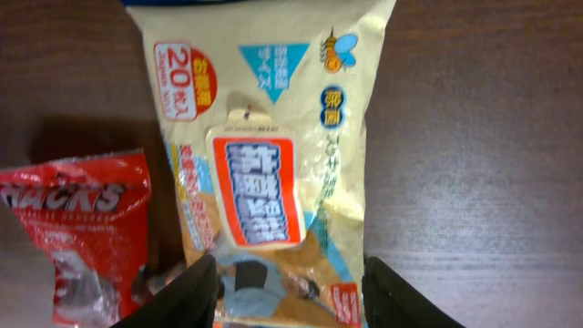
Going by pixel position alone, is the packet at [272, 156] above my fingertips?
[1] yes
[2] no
1
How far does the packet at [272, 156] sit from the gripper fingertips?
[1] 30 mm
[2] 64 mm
2
